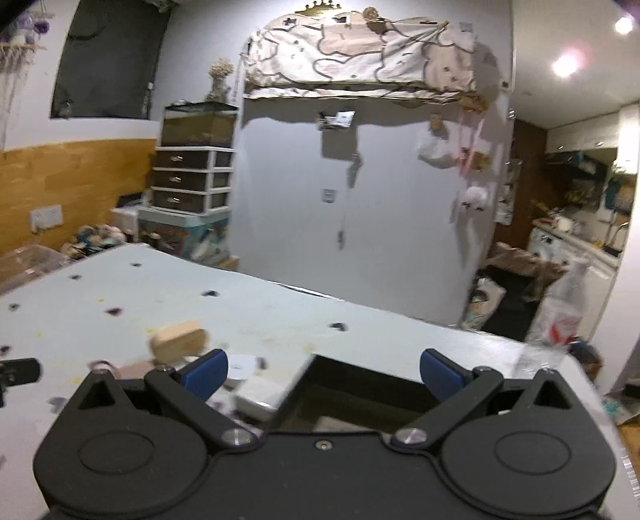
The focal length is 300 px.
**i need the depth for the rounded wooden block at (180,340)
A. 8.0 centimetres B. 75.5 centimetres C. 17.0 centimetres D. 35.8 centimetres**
D.

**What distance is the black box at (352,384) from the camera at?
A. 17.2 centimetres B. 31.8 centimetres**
B.

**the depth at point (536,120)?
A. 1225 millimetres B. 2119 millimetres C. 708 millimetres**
B.

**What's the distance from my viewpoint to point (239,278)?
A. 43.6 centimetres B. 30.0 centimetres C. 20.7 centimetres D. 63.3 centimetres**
D.

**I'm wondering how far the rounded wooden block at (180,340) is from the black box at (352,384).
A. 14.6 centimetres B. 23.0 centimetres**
B.

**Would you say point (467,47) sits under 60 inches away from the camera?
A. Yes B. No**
A.

